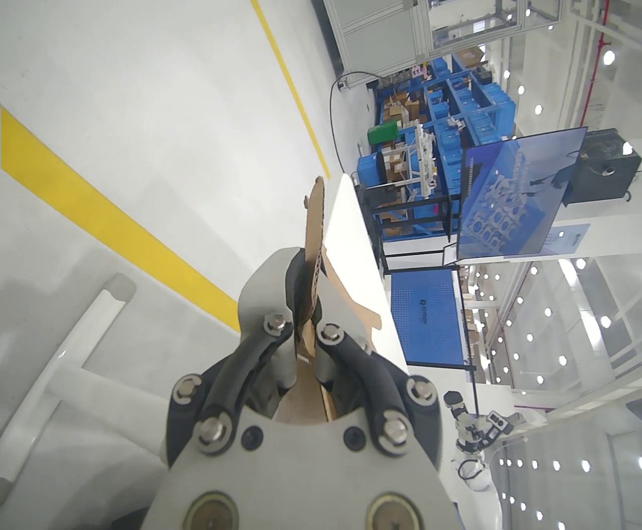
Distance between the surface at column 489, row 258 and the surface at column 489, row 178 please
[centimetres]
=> Roughly 106.6 centimetres.
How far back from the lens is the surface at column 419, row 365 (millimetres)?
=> About 3178 millimetres from the camera.
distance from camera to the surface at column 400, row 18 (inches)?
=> Depth: 77.7 inches.
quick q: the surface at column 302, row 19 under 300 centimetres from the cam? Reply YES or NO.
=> YES
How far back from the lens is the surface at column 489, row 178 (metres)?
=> Its depth is about 1.880 metres.
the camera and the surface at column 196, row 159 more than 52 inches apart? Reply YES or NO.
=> NO
